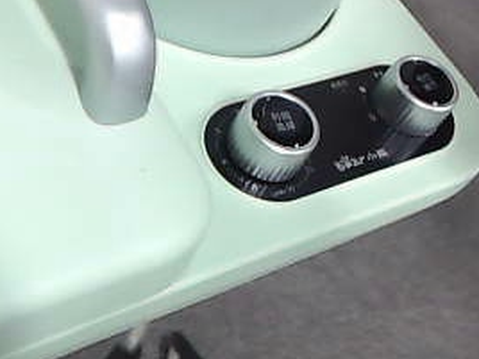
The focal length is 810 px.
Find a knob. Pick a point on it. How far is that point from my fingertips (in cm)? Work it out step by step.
Where the fingertips would meet: pixel (152, 331), depth ≈ 13.3 cm
Knob: pixel (272, 138), depth ≈ 32.1 cm
Ahead = object depth - fingertip depth = 32.1 - 13.3 = 18.8 cm
Right of the fingertips ≈ 4.7 cm
Down from the fingertips ≈ -3.8 cm
Straight-line distance = √(ahead² + right² + down²) = √(18.8² + 4.7² + (-3.8)²) = 19.7 cm
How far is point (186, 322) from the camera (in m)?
0.344
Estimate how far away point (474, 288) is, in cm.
40.1
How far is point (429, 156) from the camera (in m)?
0.363
